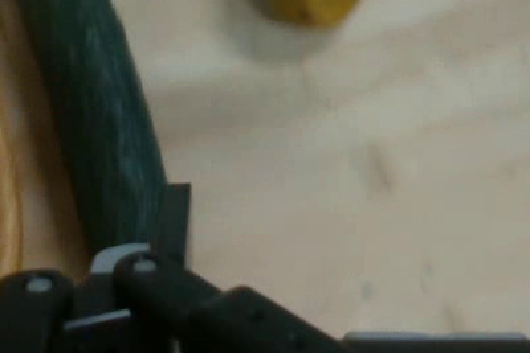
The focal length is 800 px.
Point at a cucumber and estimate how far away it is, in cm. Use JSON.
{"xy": [74, 28], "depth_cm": 33.5}
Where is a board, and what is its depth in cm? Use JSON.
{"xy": [371, 163], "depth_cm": 34.9}
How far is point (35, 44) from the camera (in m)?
0.35
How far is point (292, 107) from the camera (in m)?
0.36
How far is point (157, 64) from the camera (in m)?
0.37
